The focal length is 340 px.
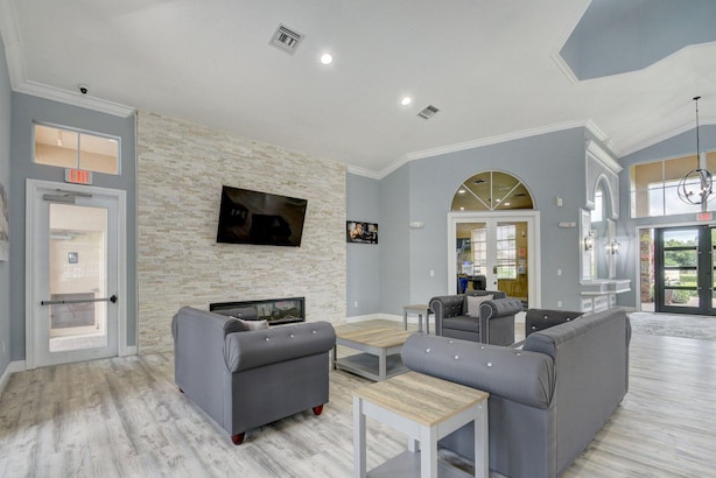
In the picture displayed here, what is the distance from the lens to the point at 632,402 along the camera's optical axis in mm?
3170

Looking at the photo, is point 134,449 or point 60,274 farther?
point 60,274

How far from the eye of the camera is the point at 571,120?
6.25 m

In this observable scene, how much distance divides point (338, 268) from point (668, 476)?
5733 mm

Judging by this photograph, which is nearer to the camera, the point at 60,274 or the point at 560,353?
the point at 560,353

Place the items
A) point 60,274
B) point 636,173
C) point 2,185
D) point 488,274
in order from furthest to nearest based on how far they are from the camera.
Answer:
point 636,173 → point 488,274 → point 60,274 → point 2,185

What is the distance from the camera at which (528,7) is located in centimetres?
393

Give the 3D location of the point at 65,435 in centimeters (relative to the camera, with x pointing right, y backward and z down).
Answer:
(-220, -259, 148)

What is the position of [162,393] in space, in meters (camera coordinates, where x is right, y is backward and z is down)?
(-1.94, -3.41, 1.53)

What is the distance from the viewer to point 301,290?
6621 millimetres

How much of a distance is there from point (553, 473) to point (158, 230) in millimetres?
5218

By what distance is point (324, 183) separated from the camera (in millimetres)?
7090

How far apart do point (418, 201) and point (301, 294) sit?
3.16 meters

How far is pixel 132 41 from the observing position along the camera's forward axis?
3807mm

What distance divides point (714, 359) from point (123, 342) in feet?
26.3

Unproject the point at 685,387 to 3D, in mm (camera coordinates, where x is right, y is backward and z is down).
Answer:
(3409, -3542, 1550)

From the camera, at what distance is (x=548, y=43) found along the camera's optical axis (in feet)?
14.8

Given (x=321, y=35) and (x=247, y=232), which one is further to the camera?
(x=247, y=232)

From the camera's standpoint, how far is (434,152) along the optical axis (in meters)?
7.30

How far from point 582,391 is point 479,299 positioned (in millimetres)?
2859

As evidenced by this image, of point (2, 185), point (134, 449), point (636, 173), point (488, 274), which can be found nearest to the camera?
point (134, 449)

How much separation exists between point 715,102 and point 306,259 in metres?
8.76

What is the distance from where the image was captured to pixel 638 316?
26.6ft
